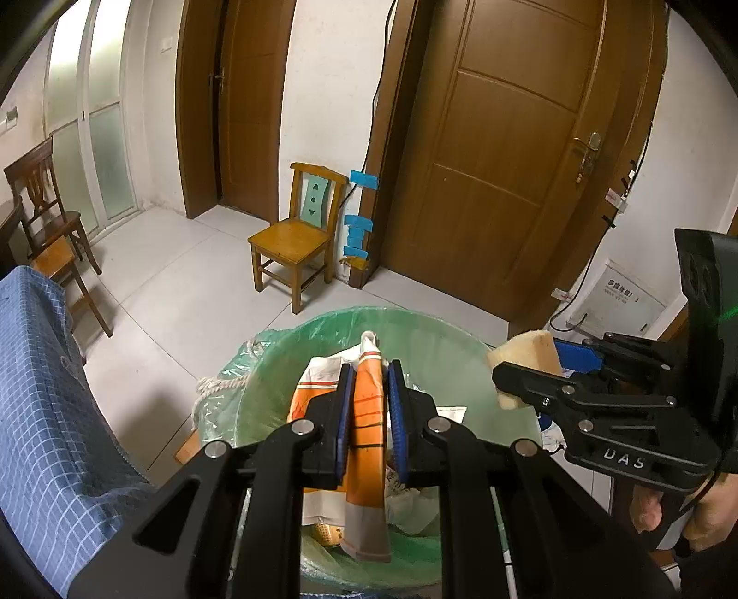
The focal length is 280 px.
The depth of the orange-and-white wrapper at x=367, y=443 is 9.0 cm.
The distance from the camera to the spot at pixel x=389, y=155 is 103.0 cm.
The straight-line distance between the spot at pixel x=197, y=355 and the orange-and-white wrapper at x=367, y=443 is 119.6 cm.
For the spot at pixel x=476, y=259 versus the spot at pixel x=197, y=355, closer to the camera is the spot at pixel x=197, y=355.
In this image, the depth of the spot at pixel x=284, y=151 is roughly 113.4 cm.
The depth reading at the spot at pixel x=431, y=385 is 25.5 cm.
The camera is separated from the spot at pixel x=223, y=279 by 134.8 cm.
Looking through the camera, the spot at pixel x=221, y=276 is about 136.2 cm away.
